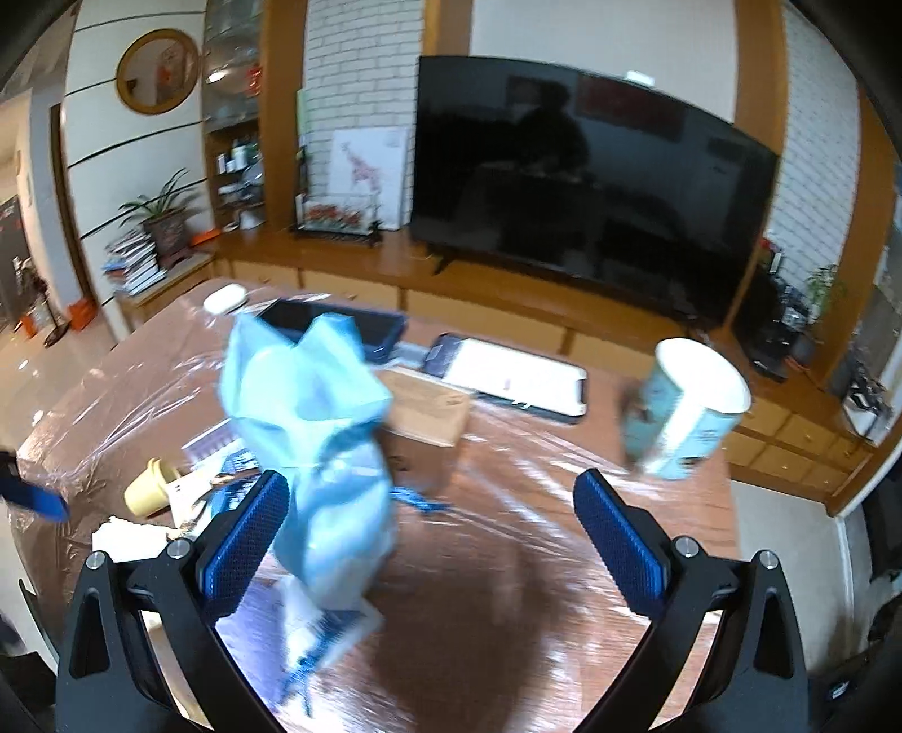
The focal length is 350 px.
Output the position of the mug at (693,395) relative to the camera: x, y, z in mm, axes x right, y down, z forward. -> (175, 11, 186)
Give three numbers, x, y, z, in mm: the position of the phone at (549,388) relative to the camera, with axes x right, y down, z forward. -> (102, 7, 294)
